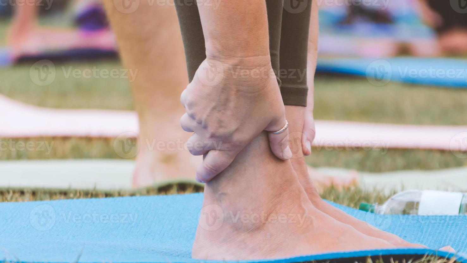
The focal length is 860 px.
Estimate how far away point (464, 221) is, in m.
0.909
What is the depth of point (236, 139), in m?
0.743
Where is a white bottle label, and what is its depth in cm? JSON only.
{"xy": [439, 203], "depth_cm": 100.1}
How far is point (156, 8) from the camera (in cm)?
117.0
